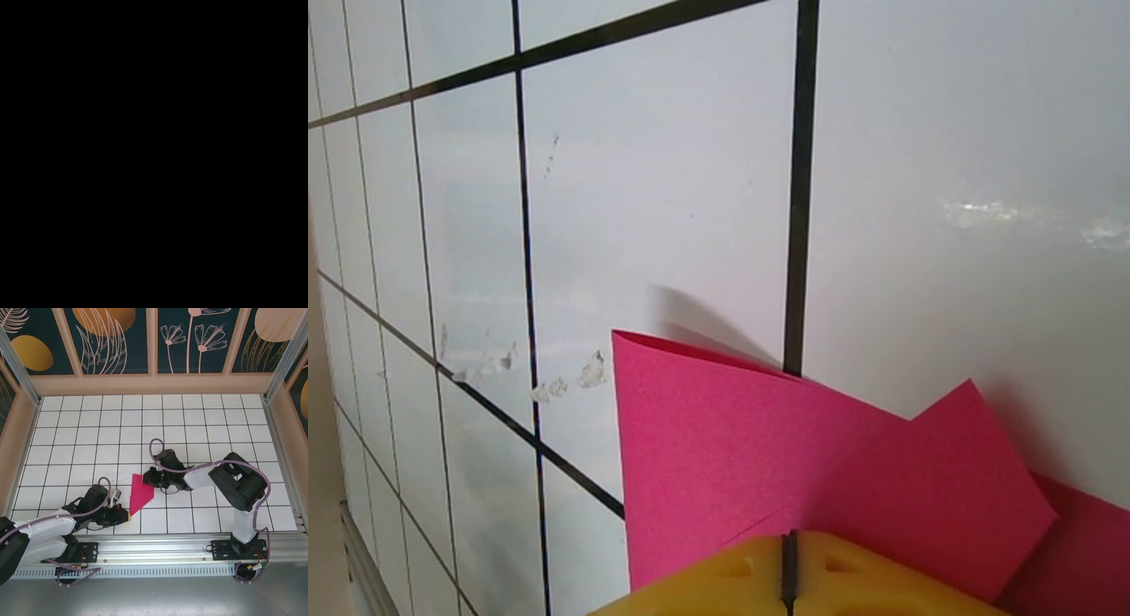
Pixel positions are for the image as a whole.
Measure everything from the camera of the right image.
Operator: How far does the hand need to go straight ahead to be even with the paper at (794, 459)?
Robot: 0.008 m
